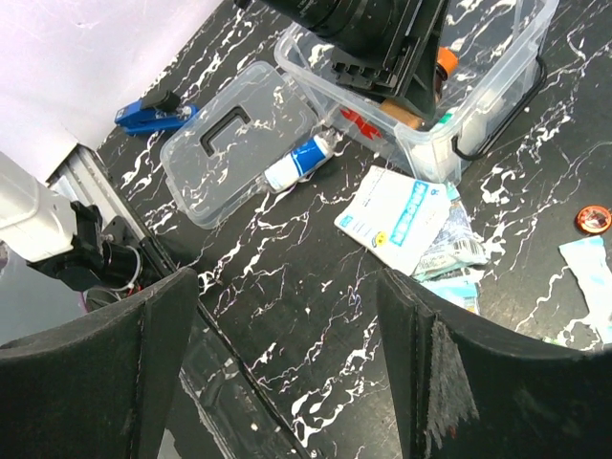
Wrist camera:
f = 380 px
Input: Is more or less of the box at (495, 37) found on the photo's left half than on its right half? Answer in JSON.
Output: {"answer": "less"}
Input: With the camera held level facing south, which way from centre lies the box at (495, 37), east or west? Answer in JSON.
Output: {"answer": "west"}
